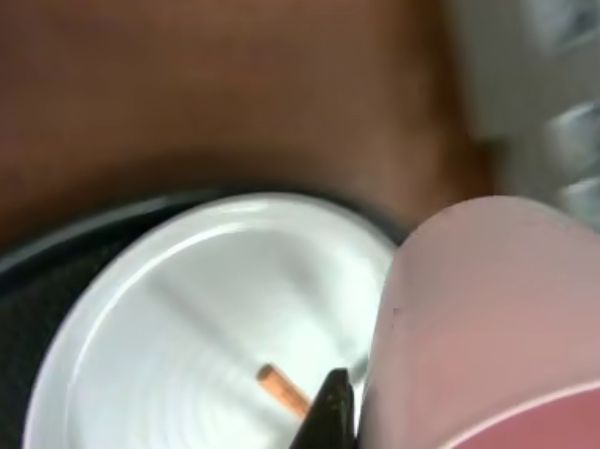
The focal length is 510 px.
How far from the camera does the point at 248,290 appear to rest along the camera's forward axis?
251 millimetres

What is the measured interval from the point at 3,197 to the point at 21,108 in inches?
1.45

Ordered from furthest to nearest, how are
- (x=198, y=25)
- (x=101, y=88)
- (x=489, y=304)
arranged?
(x=198, y=25), (x=101, y=88), (x=489, y=304)

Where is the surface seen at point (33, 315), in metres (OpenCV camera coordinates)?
(-0.102, 0.035, 0.213)

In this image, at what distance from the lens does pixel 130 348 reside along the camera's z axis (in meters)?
0.226

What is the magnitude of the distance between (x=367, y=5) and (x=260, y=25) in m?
0.075

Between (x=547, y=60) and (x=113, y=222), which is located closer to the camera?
(x=113, y=222)

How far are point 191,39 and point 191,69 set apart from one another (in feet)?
0.049

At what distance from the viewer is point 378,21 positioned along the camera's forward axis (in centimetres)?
30.8

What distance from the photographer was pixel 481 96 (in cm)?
31.4

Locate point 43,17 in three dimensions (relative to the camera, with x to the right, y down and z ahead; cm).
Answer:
(-10.6, -8.7, 22.6)

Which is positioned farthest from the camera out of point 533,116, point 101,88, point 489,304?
point 533,116

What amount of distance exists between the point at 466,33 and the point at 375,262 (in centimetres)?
16.5

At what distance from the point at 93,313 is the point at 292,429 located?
0.365 feet

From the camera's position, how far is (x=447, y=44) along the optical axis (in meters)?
0.333

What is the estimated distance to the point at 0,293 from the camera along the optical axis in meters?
0.207

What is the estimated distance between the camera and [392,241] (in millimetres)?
269

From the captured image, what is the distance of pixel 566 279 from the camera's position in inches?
2.73

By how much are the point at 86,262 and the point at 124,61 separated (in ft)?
0.299

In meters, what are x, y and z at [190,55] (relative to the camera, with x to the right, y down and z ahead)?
(-0.052, -0.082, 0.254)

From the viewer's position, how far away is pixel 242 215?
241 millimetres

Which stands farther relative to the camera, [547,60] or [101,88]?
[547,60]
